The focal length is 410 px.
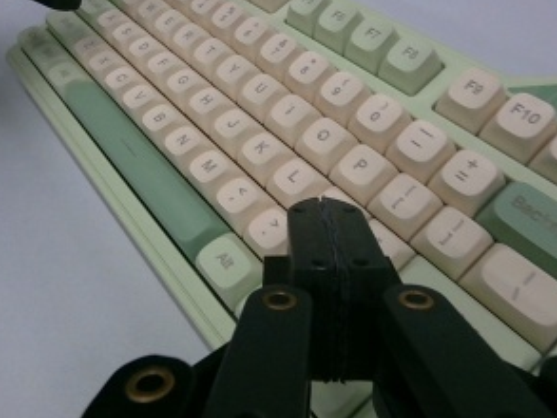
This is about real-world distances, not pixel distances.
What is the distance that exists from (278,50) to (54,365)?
0.511 feet

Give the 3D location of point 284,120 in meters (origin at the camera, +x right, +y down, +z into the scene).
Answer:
(0.002, -0.034, 0.160)

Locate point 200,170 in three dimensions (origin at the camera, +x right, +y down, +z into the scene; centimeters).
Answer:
(-2.9, -1.5, 15.7)

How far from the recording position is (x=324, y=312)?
0.240 ft

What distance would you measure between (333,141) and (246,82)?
0.171ft

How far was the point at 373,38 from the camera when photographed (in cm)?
16.2

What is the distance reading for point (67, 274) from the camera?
18.1 cm

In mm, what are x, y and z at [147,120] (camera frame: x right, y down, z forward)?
(-56, -38, 176)

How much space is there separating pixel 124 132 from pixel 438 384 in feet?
0.535

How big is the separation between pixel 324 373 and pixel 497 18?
21.1 centimetres

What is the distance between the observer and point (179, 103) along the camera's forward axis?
18.1 centimetres

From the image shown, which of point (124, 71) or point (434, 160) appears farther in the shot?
point (124, 71)

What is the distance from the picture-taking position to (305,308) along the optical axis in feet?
0.216

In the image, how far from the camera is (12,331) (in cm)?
17.2

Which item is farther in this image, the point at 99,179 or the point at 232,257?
the point at 99,179

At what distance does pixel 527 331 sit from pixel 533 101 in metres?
0.072

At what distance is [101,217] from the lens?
0.193 meters

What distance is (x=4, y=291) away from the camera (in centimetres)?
18.3

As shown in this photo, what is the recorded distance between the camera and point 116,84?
0.193m

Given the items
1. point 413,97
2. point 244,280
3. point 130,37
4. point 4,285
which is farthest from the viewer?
point 130,37

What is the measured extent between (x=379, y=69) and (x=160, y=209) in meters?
0.101

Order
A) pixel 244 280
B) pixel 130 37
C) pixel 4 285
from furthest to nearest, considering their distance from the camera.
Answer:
1. pixel 130 37
2. pixel 4 285
3. pixel 244 280
